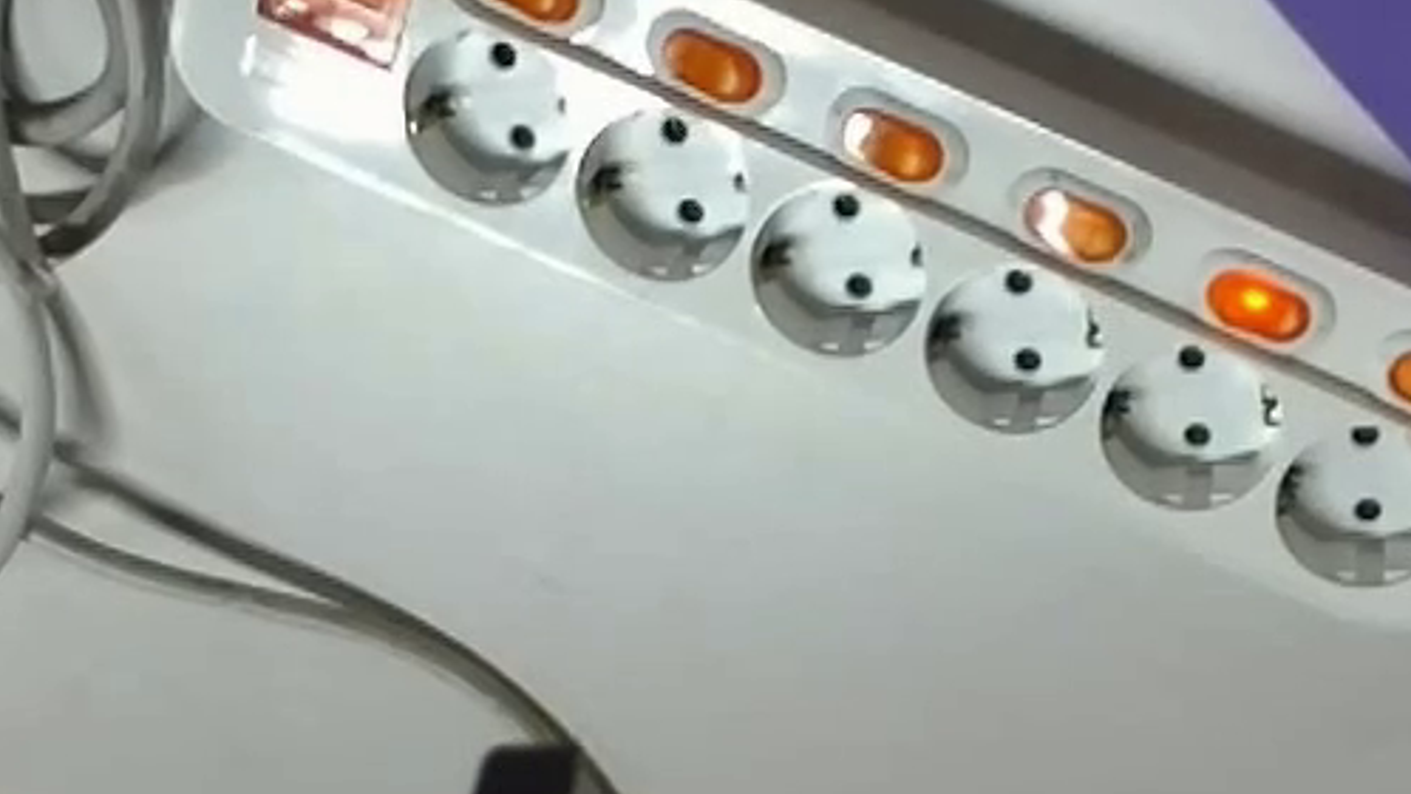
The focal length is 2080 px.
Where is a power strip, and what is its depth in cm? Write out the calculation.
Pixel: (454, 24)
Endpoints: (793, 361), (935, 37)
Size in the image = sqrt((935 - 793)**2 + (361 - 37)**2) = 354 px
Real size ~ 7.7 cm
Distance = focal length * real size / size in the image = 2080 * 7.7 / 354 = 45.2 cm
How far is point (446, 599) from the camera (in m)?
0.573
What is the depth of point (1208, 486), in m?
0.472
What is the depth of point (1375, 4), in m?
0.438
